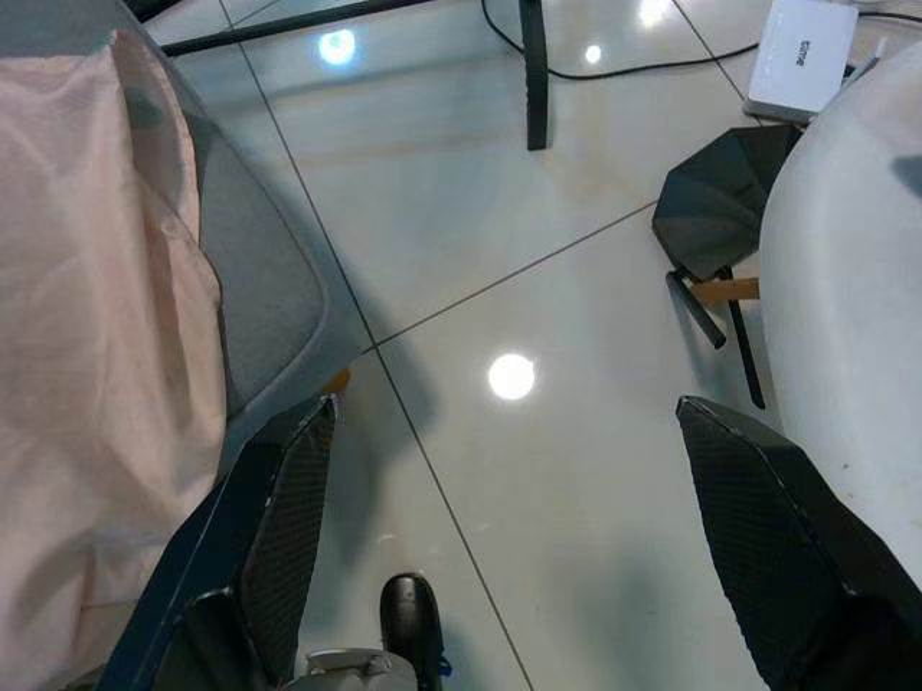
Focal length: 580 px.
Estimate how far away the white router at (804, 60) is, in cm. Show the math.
True size: about 10.5 cm
Opposite edges: (759, 49), (843, 70)
Apparent size = sqrt((843 - 759)^2 + (70 - 49)^2) = 87 px
Depth = focal length * true size / apparent size = 580 * 10.5 / 87 = 70.0 cm
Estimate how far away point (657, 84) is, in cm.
80.6
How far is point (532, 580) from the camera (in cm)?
66.6
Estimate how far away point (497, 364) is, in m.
0.741
